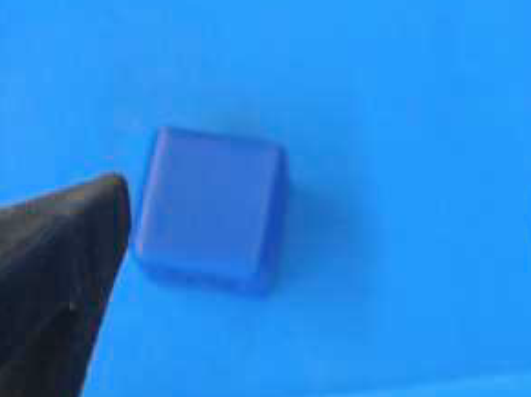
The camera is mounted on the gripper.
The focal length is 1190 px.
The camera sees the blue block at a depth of 0.351 metres.
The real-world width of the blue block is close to 0.042 metres.
